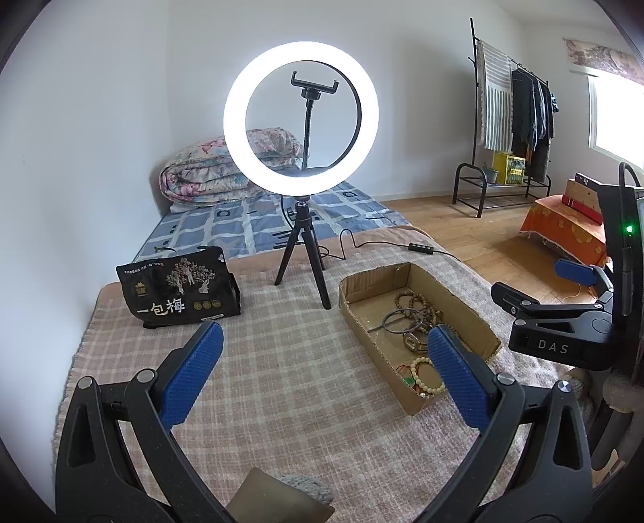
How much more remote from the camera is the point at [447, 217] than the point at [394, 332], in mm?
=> 1299 millimeters
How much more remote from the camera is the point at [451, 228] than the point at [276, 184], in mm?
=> 1130 millimeters
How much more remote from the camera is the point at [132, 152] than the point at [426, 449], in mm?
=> 515 millimeters
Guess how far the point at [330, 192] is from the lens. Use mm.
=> 1208 millimeters
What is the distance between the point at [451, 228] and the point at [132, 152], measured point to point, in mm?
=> 1838 millimeters
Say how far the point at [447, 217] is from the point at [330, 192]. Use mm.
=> 1010 millimeters
